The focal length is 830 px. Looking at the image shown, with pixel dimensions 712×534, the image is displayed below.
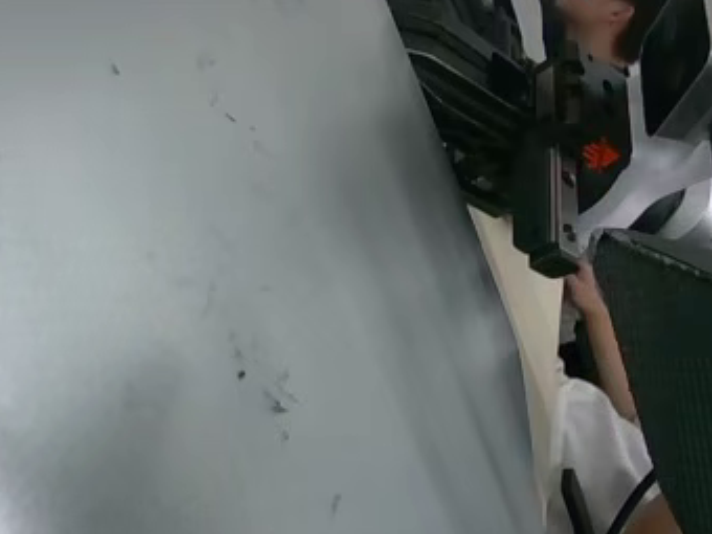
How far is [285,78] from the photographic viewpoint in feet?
0.55

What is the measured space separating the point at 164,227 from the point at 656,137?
195mm

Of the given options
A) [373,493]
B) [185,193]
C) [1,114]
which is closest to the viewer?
[1,114]

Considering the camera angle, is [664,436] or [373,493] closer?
[664,436]

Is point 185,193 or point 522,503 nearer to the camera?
point 185,193

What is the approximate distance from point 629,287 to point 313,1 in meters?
0.12

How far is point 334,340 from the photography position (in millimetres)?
162

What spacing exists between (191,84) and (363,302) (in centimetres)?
6.9

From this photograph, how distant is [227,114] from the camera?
0.14m

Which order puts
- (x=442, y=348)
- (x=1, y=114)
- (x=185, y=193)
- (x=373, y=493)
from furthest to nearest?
(x=442, y=348) → (x=373, y=493) → (x=185, y=193) → (x=1, y=114)

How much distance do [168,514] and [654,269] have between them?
2.52 inches

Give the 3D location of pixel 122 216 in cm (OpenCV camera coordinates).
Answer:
(-3.1, -0.7, 10.6)

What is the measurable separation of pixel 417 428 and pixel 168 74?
0.11m

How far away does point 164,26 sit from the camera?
12.6 centimetres

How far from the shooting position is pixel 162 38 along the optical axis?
0.12m

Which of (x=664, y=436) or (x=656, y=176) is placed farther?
(x=656, y=176)

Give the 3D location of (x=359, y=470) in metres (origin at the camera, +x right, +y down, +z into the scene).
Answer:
(0.000, 0.038, 0.161)

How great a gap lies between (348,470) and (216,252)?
0.173 feet

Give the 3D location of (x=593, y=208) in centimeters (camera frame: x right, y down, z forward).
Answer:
(7.9, -2.0, 28.8)

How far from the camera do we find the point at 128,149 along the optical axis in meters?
0.11

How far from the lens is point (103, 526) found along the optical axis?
92 millimetres

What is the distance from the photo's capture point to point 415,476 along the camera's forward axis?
191 mm

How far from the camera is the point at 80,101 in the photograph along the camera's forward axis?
10.2 cm
